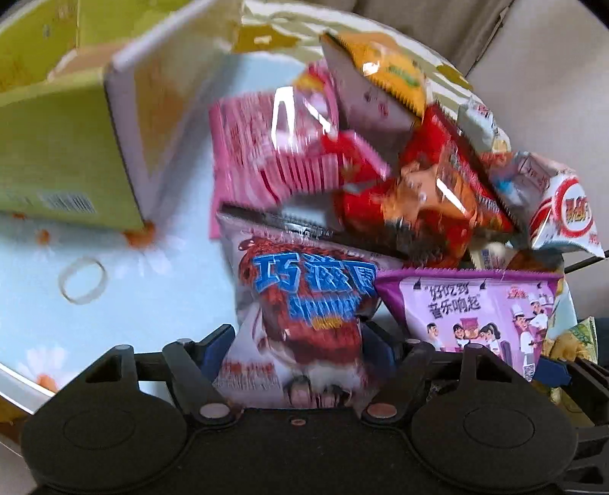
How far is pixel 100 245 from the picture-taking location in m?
0.163

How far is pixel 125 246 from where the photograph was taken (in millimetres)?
168

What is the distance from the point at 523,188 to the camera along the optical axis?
15.2 cm

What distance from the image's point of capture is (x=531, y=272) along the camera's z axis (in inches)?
5.41

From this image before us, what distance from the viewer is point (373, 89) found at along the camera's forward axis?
0.158 metres

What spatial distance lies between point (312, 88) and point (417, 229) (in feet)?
0.382

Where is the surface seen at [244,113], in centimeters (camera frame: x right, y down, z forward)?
(-3.9, -10.9, 18.2)

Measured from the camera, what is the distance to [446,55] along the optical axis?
3.199 ft

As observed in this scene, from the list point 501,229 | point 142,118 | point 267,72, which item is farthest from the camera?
point 267,72

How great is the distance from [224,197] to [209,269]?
2.00 inches

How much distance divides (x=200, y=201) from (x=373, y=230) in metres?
0.124

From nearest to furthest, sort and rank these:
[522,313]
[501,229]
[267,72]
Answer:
[522,313] < [501,229] < [267,72]

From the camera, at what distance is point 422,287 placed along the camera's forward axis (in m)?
0.137

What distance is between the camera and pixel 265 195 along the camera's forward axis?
0.581 ft

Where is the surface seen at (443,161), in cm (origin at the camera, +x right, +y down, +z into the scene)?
(9.2, -6.5, 15.4)

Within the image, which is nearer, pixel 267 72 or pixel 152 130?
pixel 152 130

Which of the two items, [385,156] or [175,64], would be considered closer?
[175,64]

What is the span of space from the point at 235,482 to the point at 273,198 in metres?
0.167

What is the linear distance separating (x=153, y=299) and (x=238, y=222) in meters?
0.077

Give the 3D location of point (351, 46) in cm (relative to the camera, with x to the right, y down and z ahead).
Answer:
(3.9, -16.0, 16.1)

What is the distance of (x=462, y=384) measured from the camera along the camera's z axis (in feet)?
0.213

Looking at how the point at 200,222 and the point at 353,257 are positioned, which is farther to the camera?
the point at 200,222
